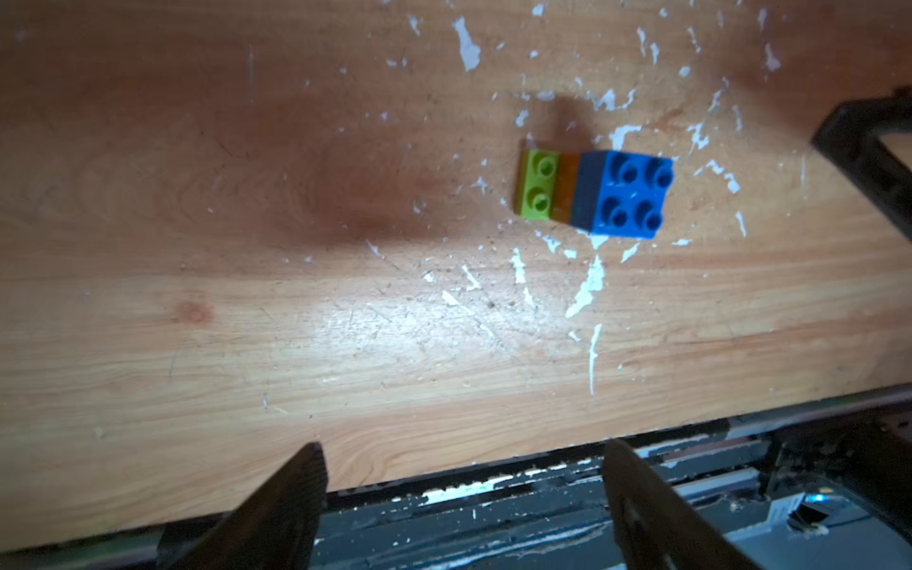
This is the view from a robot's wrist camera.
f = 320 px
lateral and vertical end effector move to the blue brick - 69 mm right, 58 mm up
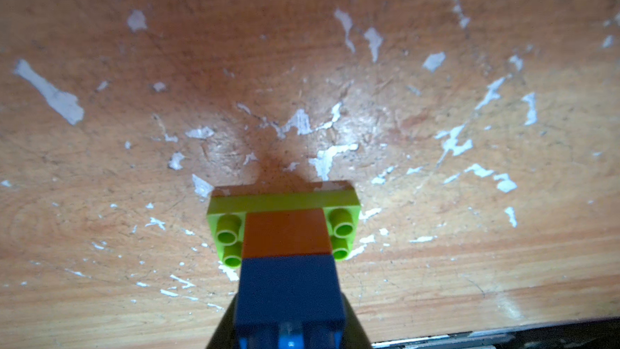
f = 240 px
lateral and vertical end effector move to the blue brick at [287, 290] - 0 mm right, 25 mm up
